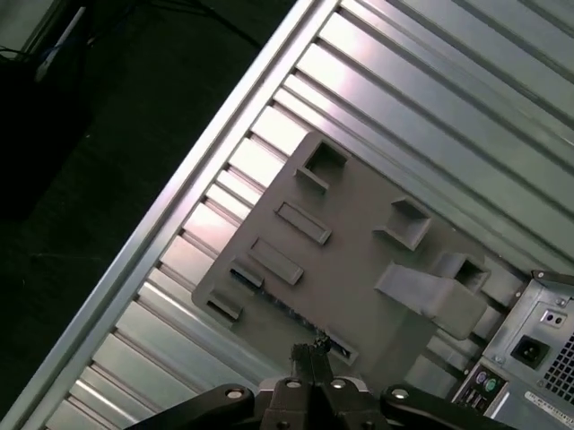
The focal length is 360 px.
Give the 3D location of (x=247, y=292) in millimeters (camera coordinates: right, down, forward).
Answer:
(-35, 66, 323)

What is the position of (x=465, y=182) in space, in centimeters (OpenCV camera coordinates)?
(18.2, -3.8, 35.9)

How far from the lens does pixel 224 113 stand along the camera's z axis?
1.170 ft

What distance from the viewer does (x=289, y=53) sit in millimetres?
362

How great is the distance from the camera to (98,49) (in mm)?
1165

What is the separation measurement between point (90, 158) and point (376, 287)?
1107mm

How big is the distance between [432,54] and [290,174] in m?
0.194

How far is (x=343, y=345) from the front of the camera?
0.326 metres

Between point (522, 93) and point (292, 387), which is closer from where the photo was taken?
point (292, 387)

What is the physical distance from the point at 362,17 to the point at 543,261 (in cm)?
31.1

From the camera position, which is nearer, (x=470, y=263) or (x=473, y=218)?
(x=470, y=263)

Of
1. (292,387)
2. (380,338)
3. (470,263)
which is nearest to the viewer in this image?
(292,387)

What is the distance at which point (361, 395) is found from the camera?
108 millimetres

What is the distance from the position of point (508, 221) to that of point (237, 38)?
1072 mm

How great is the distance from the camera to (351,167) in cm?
35.3

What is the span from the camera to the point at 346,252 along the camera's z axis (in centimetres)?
34.9

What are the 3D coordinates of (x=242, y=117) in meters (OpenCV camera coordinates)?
(-0.044, -0.103, 0.360)

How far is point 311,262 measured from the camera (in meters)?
0.348

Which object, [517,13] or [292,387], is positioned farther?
[517,13]

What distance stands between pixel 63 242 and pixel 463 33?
120.9cm

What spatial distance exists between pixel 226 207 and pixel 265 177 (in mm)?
49

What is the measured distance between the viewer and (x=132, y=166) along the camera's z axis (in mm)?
1140

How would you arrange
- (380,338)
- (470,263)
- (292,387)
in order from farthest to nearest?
(380,338)
(470,263)
(292,387)
